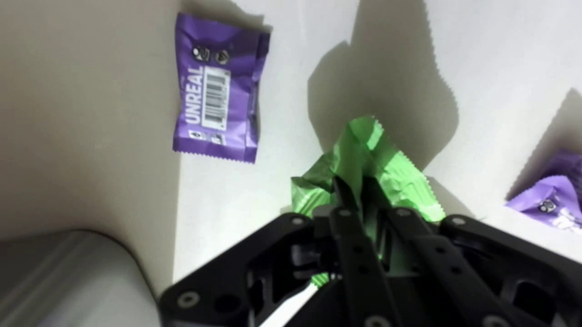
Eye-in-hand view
From the camera's view, does putting your hand on the right side of the purple packet at pixel (221, 50) and pushing move the purple packet at pixel (221, 50) toward the green sachet at pixel (364, 155)?
=> no
When the wrist drifts right in the image from above the green sachet at pixel (364, 155), is it going toward or away from the purple packet at pixel (221, 50)?
=> away from
Scanning the photo bottom row first and moving up, which gets encountered earlier, the purple packet at pixel (221, 50) or the green sachet at pixel (364, 155)?
=> the green sachet
